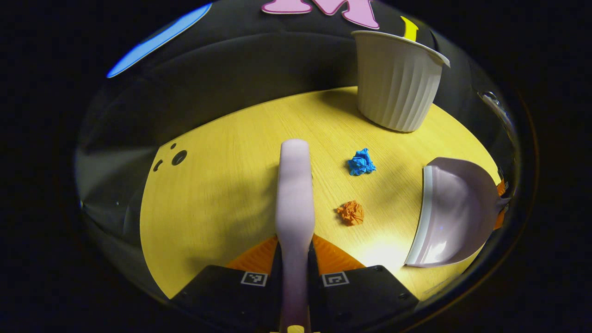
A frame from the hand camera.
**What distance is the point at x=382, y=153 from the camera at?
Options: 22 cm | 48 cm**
22 cm

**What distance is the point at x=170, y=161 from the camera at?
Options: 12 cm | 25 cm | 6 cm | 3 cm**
25 cm

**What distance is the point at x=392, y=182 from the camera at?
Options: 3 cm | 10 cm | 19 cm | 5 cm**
19 cm

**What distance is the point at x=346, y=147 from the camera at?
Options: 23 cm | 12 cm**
23 cm

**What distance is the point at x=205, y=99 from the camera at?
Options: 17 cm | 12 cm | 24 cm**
24 cm

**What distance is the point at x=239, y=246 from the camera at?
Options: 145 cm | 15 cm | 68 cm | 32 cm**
15 cm

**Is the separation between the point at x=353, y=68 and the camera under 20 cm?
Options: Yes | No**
No

